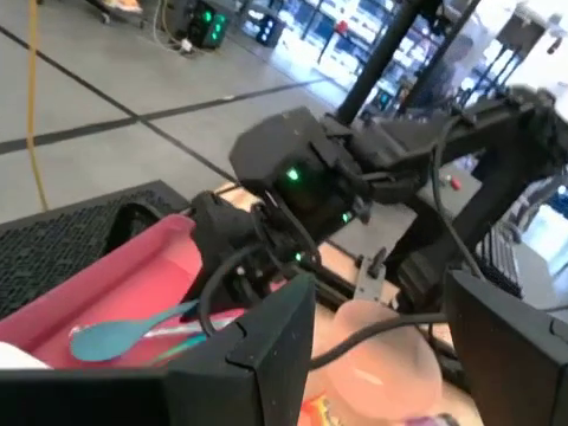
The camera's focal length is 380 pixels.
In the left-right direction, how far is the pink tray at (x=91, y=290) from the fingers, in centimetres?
left: 26.4 centimetres

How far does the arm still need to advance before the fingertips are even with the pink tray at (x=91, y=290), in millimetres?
239 millimetres

